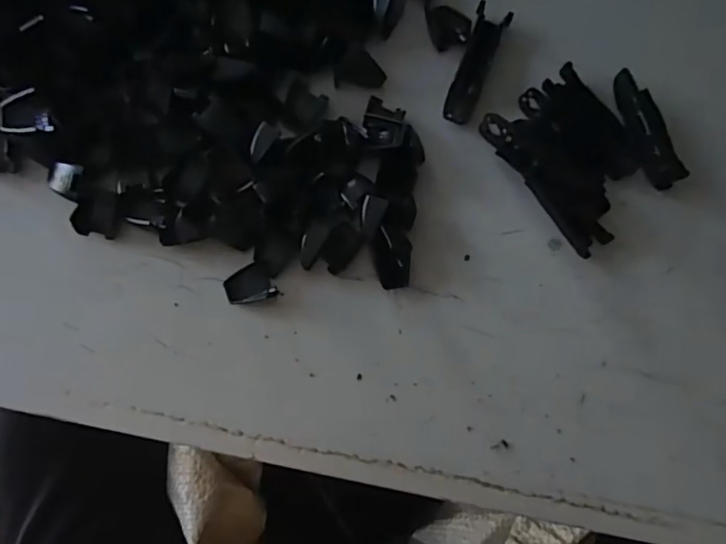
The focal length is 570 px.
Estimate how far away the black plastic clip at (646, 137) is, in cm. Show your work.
Endpoints: (619, 71), (672, 186)
Physical size: about 6.5 cm
Size in pixels = sqrt((672 - 619)^2 + (186 - 71)^2) = 127 px
Depth = focal length * physical size / size in pixels = 570 * 6.5 / 127 = 29.2 cm
